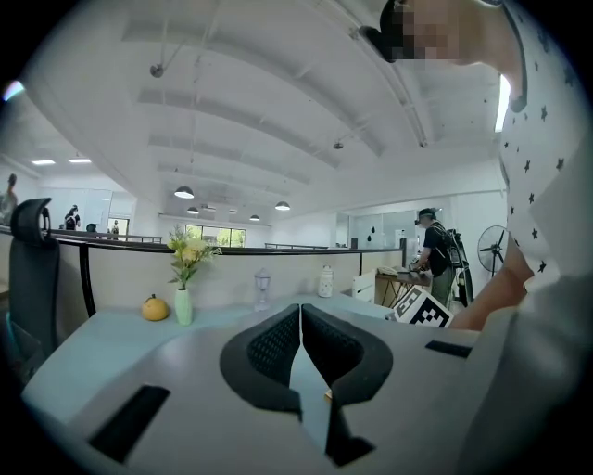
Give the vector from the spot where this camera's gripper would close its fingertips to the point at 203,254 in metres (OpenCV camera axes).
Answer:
(-0.333, 0.013, 0.318)

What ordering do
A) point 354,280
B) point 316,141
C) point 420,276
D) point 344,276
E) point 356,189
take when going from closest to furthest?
1. point 354,280
2. point 344,276
3. point 420,276
4. point 316,141
5. point 356,189

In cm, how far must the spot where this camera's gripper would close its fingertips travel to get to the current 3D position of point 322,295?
72.1

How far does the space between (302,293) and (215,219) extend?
543.6 centimetres

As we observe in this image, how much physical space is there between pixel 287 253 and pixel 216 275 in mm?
383

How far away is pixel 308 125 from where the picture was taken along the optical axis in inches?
106.23

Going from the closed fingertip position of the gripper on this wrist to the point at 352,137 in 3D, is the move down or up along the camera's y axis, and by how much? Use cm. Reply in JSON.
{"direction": "up", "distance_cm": 232.8}

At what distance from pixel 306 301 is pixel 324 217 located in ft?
14.83

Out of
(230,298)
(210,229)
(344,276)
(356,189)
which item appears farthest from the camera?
(210,229)

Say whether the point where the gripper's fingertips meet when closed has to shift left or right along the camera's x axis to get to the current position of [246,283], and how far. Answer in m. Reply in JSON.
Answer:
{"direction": "left", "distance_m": 0.254}

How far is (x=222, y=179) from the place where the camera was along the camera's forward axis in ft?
14.92

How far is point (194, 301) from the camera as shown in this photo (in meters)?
0.48

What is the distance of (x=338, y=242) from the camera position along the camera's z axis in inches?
203.19

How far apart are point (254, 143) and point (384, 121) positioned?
317.1 centimetres

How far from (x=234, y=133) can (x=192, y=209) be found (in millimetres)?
3575

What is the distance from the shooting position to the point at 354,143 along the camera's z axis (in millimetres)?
3074

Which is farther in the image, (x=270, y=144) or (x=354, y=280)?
(x=270, y=144)

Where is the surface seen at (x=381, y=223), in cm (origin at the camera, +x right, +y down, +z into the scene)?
(309.8, -46.1, 471.4)

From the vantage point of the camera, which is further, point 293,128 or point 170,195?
point 170,195

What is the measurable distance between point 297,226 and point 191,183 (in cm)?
456.6

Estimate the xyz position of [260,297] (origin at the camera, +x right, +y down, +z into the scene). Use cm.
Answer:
(-15.9, 26.8, 56.5)

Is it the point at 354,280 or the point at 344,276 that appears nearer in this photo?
the point at 354,280

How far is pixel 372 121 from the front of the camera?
2.26 m

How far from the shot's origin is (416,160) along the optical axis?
252.9cm

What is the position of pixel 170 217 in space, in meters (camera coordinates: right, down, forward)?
(-4.866, -0.693, 4.265)

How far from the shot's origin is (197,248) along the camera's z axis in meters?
0.42

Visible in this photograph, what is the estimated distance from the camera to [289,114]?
2395 millimetres
